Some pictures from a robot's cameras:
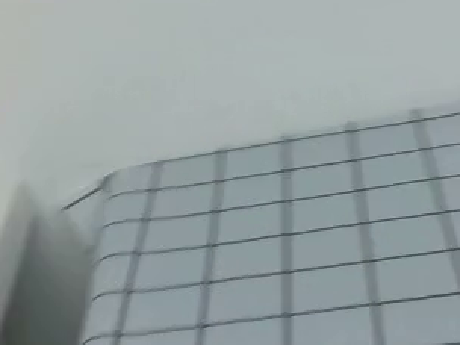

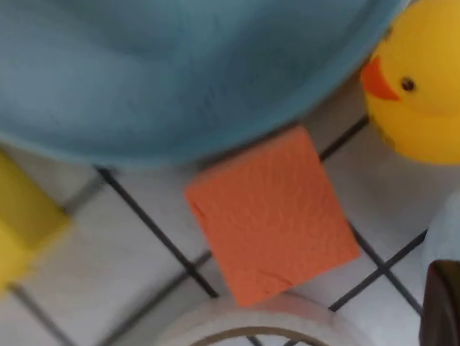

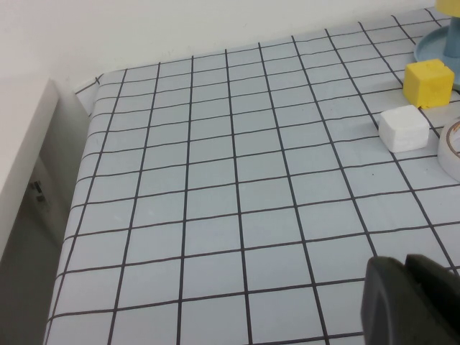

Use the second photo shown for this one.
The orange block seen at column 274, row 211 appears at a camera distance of 165 mm.
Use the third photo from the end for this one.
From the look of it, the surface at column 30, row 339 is 748 mm from the camera.
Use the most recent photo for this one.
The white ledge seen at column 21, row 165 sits 488 mm from the camera.
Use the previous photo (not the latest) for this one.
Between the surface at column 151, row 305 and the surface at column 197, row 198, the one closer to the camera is the surface at column 197, row 198.
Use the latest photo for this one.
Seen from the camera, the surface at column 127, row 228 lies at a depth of 382 mm.
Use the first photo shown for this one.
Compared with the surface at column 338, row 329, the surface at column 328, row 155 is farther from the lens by 172 mm.
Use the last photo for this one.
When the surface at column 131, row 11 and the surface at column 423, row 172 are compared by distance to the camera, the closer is the surface at column 423, row 172.
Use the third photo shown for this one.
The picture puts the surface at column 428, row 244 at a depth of 323 mm.
